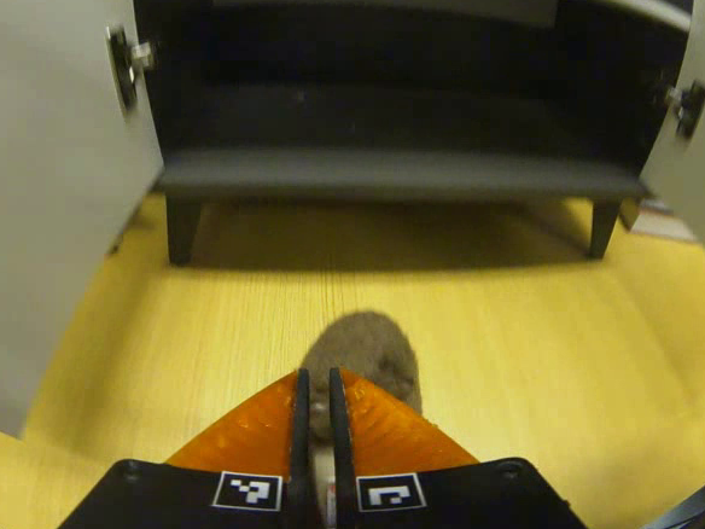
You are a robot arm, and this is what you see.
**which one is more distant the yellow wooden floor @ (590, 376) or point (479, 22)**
Point (479, 22) is the more distant one.

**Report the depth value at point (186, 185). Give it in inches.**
It's 10.5 inches away.

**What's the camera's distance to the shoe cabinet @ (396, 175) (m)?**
Roughly 0.276 meters.

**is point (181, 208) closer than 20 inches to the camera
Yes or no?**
yes

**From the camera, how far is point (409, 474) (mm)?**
Maybe 77 millimeters.

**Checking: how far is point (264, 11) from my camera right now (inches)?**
The camera is 14.2 inches from point (264, 11).

